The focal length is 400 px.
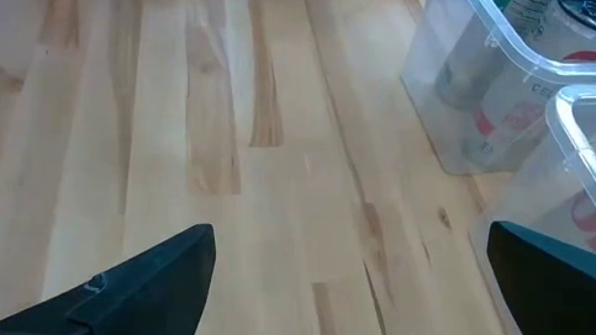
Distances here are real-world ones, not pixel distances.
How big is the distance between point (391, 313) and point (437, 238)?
0.266ft

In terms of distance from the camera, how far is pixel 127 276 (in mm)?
77

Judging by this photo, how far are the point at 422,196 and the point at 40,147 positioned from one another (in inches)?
12.59

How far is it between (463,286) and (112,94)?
1.127 ft

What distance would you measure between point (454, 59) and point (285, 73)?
16.8 cm

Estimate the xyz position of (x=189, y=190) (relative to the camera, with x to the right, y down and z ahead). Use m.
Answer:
(-0.086, 0.018, 0.326)

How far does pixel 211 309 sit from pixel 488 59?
0.28 metres

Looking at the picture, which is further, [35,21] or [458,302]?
[35,21]

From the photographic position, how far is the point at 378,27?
1.634 ft

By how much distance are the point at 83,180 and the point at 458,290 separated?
0.30m

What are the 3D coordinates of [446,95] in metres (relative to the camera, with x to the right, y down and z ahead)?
(0.142, -0.069, 0.377)

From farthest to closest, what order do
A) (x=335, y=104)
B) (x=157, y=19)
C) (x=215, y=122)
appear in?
1. (x=157, y=19)
2. (x=335, y=104)
3. (x=215, y=122)

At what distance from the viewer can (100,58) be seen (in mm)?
396

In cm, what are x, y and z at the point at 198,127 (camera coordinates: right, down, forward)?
(-8.8, -3.5, 36.4)

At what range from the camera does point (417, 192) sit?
1.173 feet

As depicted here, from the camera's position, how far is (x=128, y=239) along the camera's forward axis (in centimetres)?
29.5

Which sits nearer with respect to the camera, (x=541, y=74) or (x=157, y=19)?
(x=541, y=74)

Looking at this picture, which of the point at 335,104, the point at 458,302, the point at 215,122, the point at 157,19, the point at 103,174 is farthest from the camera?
the point at 157,19

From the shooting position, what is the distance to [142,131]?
0.35 meters

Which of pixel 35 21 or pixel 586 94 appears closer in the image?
pixel 586 94

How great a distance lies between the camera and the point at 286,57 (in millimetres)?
438

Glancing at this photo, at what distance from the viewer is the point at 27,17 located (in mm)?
413

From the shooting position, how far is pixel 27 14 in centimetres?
41.5
